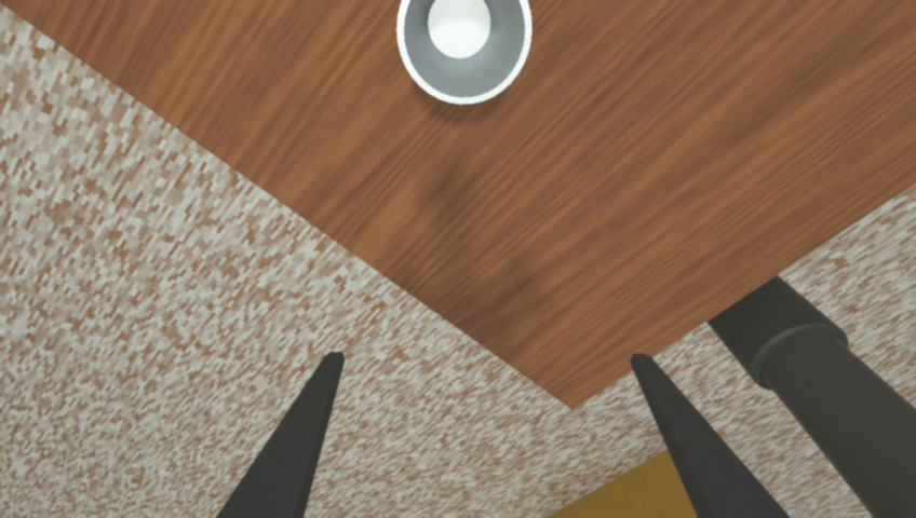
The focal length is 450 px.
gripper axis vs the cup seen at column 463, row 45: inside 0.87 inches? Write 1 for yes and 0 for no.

0

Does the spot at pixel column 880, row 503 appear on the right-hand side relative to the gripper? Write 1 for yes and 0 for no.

1

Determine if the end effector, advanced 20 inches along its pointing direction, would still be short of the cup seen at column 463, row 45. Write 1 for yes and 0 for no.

0

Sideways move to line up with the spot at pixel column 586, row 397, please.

Roughly 5.2 inches to the right.

